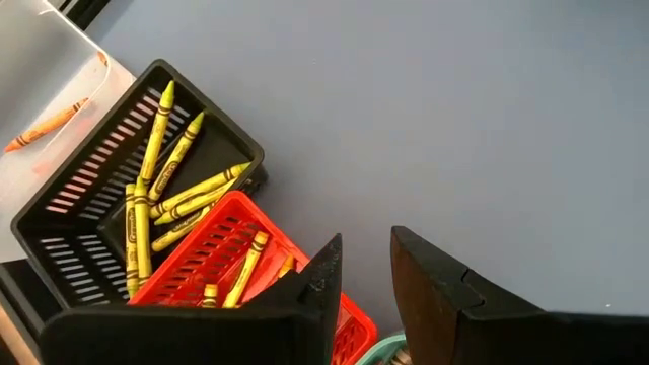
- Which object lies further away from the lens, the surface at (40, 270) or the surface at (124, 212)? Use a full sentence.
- Seen from the camera, of the surface at (40, 270) and the surface at (124, 212) the further one is the surface at (124, 212).
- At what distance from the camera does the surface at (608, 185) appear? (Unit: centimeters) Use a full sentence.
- From where the picture was taken, the surface at (608, 185) is about 19.9 cm away.
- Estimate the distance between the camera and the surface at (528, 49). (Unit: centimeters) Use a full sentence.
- The distance from the camera to the surface at (528, 49) comes out to 22.4 cm.
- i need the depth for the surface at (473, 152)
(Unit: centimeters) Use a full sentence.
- The surface at (473, 152) appears at a camera distance of 21.9 cm.
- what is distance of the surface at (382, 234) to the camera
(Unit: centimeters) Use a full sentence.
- The surface at (382, 234) is at a depth of 22.1 cm.
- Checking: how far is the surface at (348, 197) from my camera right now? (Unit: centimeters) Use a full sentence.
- The surface at (348, 197) lies at roughly 23.1 cm from the camera.
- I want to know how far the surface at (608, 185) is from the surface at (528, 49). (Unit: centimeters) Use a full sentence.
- distance from the surface at (608, 185) to the surface at (528, 49) is roughly 10.3 cm
